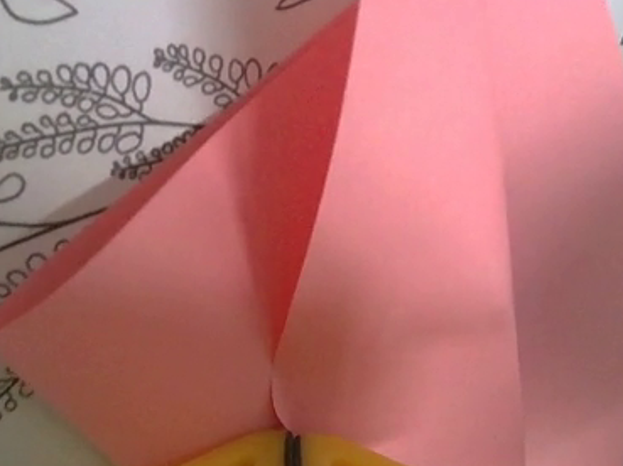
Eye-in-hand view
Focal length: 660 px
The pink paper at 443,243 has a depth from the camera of 0.100 m.
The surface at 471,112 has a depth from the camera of 0.096 m.
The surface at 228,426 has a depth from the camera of 0.086 m.
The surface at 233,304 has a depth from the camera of 0.081 m.
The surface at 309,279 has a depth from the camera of 0.088 m.
